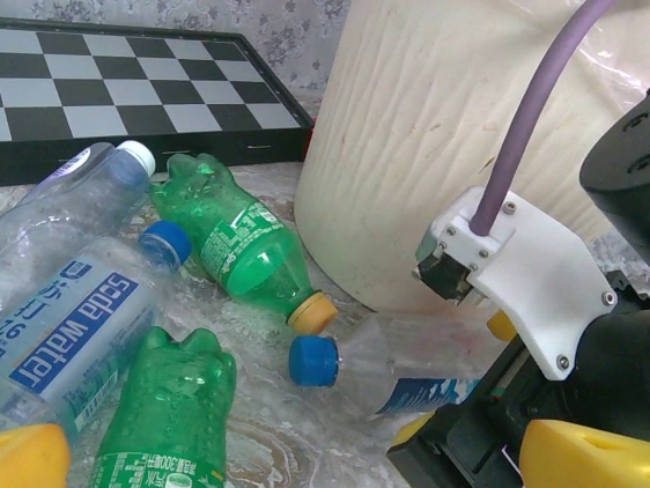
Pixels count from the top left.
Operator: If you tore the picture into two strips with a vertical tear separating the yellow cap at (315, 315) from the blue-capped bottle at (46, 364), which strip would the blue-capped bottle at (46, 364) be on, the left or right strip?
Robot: left
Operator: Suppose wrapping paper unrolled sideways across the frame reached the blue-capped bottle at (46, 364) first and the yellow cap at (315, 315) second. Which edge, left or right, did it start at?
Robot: left
